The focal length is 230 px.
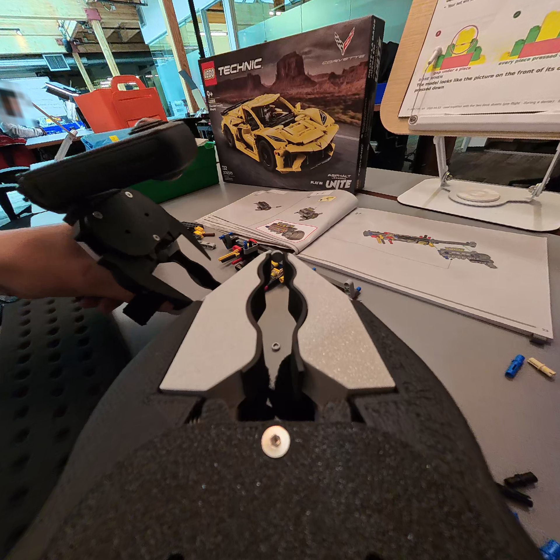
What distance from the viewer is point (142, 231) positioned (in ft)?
0.63

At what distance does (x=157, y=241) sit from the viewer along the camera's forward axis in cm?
19.9

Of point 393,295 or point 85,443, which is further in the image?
point 393,295

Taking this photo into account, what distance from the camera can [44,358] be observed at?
0.22m

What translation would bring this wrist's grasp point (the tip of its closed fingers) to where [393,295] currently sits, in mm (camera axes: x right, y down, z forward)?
(128, 32, 111)

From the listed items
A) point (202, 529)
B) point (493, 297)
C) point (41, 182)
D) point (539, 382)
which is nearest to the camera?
point (202, 529)

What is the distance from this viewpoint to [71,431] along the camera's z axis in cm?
16.4

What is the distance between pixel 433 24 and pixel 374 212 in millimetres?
266

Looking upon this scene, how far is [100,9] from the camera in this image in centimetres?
477.4

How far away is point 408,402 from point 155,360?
7.2 cm

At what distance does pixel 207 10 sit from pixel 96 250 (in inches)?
295.29

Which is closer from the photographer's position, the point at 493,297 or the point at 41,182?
the point at 41,182

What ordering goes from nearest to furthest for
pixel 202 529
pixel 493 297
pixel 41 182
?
1. pixel 202 529
2. pixel 41 182
3. pixel 493 297

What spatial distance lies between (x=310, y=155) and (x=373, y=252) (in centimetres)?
29.3

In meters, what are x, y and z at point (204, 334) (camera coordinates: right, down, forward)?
(-0.026, 0.019, 0.080)

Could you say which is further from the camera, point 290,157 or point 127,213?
point 290,157

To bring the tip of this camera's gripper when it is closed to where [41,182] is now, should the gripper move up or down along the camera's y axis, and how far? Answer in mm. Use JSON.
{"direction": "up", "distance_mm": 48}

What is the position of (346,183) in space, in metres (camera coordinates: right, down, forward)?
(0.138, -0.201, 0.490)

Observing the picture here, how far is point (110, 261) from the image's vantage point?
0.541 feet

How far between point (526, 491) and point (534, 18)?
0.47 m

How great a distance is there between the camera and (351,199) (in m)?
0.43

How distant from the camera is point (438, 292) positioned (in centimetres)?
25.5

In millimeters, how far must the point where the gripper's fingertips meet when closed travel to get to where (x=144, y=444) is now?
116

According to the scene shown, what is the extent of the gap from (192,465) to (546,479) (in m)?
0.21

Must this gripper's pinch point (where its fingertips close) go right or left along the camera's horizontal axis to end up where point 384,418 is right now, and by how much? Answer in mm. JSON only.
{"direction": "right", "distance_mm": 26}

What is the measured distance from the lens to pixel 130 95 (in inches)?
46.02

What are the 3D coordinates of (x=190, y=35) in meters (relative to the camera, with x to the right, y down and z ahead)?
(-1.905, -5.201, 4.991)
